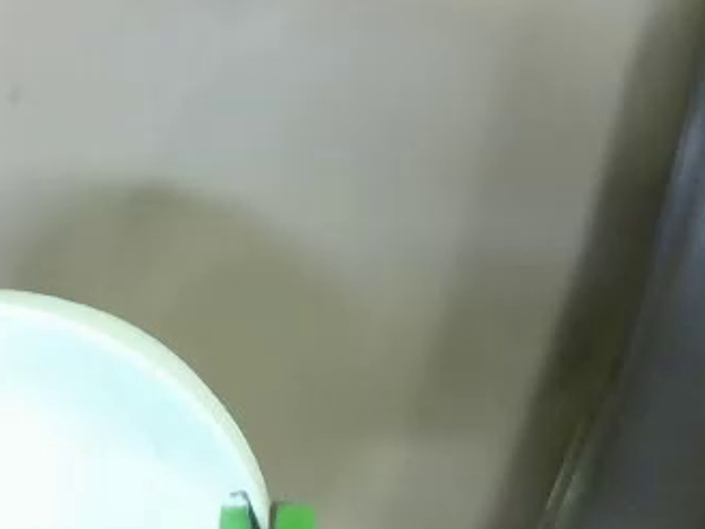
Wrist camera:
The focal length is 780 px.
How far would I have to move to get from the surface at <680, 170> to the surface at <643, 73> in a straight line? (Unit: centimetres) That's roughly 2.5 cm.
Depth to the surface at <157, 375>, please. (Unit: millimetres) About 144 mm from the camera.
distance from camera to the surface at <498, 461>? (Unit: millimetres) Roughly 214 mm from the viewpoint.
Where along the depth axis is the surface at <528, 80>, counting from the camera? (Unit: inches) Roughly 7.0 in from the viewpoint.
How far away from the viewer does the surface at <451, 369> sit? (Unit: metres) About 0.206 m from the camera.
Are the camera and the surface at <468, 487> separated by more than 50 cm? nope
